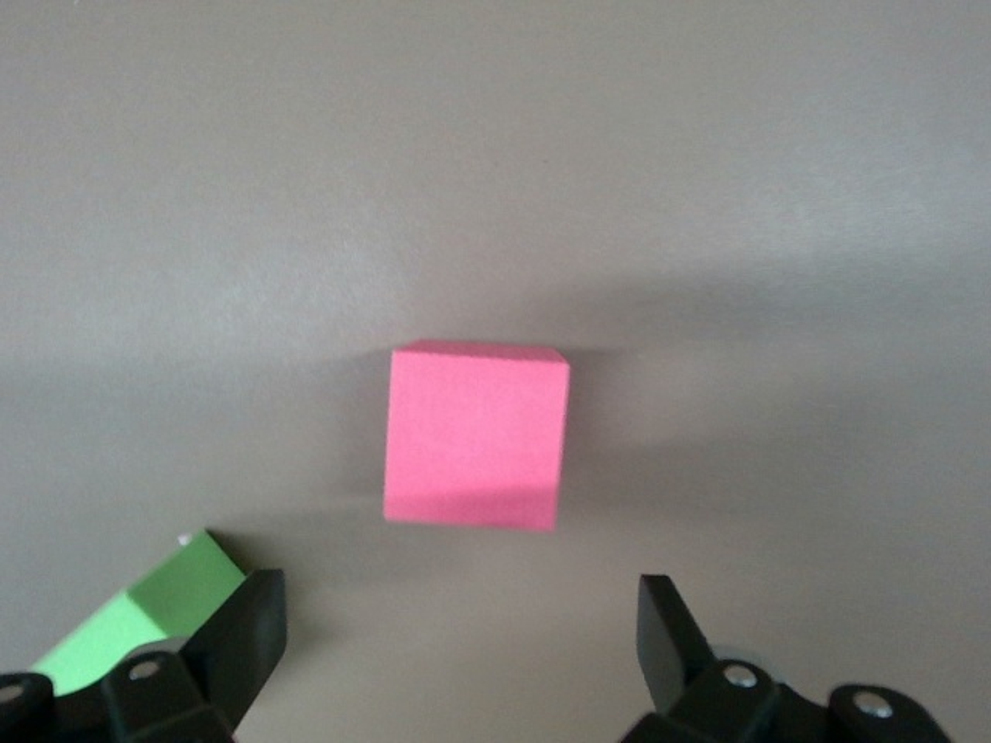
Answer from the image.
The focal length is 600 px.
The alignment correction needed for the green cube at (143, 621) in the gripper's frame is 12 cm left and 3 cm down.
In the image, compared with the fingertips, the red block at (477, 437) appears higher.
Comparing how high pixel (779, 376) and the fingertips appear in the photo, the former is higher.
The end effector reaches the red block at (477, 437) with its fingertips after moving 0 cm right, 4 cm up and 5 cm forward.
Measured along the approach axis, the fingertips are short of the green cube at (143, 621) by 5 cm.
